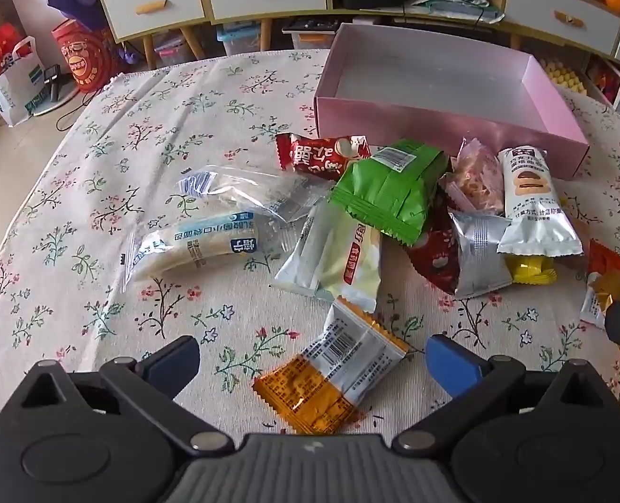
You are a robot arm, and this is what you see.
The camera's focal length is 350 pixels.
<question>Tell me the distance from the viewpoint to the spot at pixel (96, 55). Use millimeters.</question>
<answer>1054 mm.</answer>
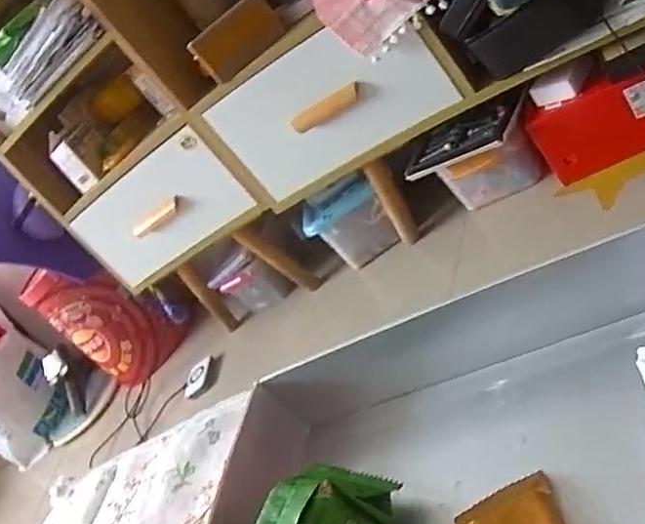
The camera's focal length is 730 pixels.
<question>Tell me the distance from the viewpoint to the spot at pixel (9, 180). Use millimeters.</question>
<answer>1416 mm.</answer>
